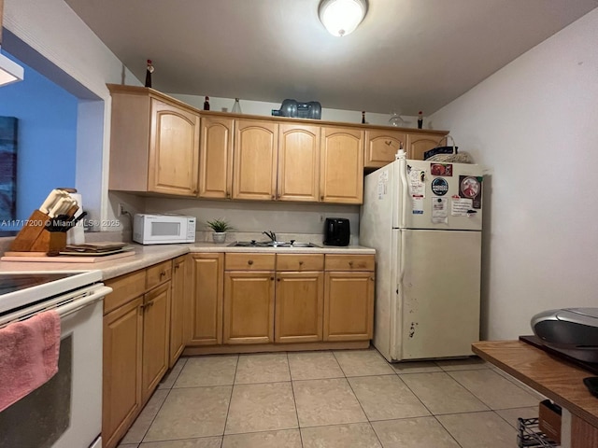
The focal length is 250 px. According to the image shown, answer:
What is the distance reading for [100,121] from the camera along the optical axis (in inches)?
74.7

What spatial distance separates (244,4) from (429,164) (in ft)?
5.44

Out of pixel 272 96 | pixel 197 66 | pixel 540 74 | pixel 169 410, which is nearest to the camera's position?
pixel 169 410

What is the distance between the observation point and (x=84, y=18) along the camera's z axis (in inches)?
64.4

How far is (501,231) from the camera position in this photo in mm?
2020

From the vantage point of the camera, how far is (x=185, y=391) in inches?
64.3

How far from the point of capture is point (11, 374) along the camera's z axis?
563 mm

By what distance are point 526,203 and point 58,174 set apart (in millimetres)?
3598

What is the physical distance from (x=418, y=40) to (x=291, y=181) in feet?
4.73

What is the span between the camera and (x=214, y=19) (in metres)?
1.63

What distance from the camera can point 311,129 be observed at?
2467 millimetres

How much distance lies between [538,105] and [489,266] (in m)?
1.24

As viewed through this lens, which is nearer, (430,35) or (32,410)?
(32,410)

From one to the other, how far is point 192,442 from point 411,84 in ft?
9.90

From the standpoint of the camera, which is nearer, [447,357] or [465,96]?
[447,357]

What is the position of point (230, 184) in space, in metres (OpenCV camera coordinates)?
(-0.65, -0.38, 2.40)

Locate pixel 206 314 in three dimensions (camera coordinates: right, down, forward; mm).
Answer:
(-770, 746, 2084)

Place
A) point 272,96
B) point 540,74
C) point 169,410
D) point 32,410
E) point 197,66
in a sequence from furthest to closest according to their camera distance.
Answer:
point 272,96
point 197,66
point 540,74
point 169,410
point 32,410

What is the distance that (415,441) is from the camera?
51.2 inches

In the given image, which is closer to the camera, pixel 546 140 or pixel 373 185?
pixel 546 140

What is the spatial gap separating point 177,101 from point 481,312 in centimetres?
316

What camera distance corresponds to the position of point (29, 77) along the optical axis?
6.49ft

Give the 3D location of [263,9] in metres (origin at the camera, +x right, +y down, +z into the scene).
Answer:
(-0.22, -1.32, 1.55)
